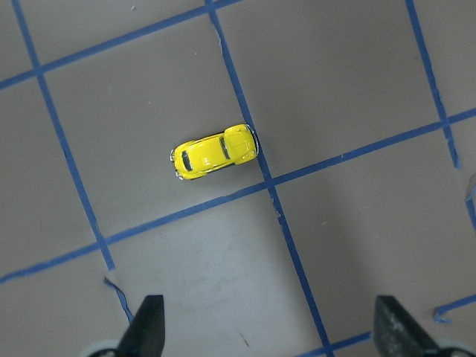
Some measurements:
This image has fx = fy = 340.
Question: The yellow beetle car length? Answer in millimeters.
Answer: 100 millimeters

Question: the depth at the yellow beetle car? Answer in millimeters.
Answer: 387 millimeters

Question: Width of the yellow beetle car please. Answer in millimeters.
Answer: 39 millimeters

